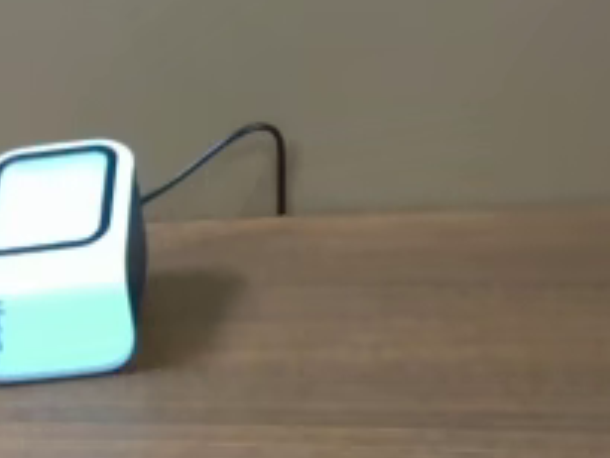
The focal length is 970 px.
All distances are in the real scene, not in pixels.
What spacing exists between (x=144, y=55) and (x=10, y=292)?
206 mm

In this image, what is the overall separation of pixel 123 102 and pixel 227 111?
2.75 inches

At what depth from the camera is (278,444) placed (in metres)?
0.426

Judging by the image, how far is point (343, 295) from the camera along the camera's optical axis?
54.3 centimetres

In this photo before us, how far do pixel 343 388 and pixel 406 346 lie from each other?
45 mm

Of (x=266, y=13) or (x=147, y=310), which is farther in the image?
(x=266, y=13)

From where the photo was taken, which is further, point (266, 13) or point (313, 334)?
point (266, 13)

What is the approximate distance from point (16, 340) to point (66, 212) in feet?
0.237

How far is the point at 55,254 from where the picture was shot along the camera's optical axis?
0.486 meters

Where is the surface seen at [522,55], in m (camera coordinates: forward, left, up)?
(0.583, -0.130, 0.104)

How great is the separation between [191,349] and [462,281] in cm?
15.5

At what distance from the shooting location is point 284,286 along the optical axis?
0.559m

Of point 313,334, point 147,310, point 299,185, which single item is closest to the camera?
point 313,334

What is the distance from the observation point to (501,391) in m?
0.443

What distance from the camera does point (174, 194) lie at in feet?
2.165

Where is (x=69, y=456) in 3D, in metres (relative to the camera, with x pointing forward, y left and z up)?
(0.435, 0.107, -0.103)

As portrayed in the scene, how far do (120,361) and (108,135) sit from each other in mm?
207

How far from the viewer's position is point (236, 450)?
42.5 cm

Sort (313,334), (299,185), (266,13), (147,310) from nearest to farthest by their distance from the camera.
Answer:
(313,334) → (147,310) → (266,13) → (299,185)

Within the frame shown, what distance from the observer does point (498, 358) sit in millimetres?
468

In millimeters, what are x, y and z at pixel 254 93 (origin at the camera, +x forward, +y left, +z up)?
(619, 32, 86)

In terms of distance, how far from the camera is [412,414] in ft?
1.422

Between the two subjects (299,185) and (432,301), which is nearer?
(432,301)
